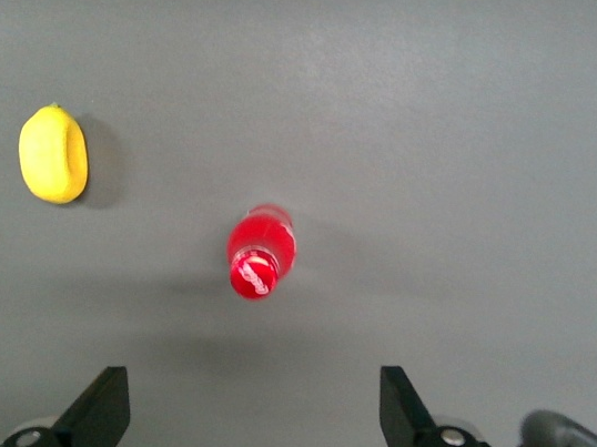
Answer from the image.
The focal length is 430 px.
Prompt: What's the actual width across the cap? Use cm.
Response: 2.6

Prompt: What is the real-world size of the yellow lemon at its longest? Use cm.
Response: 8.4

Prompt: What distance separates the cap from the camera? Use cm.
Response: 23.1

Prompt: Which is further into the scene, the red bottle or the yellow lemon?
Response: yellow lemon

